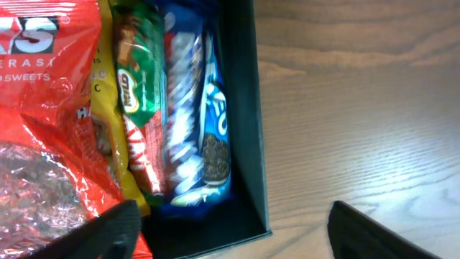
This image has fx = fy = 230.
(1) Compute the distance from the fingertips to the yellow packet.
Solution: 98 mm.
